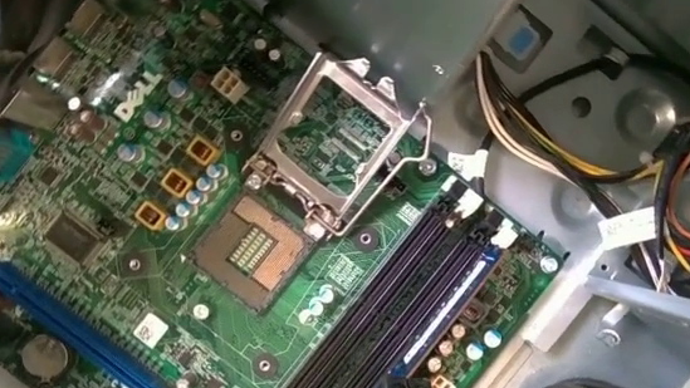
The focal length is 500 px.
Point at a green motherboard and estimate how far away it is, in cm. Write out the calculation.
Position in the image: (125, 212)
Opposite edges: (34, 152), (302, 363)
Apparent size = sqrt((302 - 34)^2 + (363 - 152)^2) = 341 px
Real size: about 15.4 cm
Distance from the camera = focal length * real size / apparent size = 500 * 15.4 / 341 = 22.6 cm
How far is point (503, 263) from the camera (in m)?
0.230
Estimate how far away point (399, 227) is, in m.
0.228
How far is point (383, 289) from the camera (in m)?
0.223
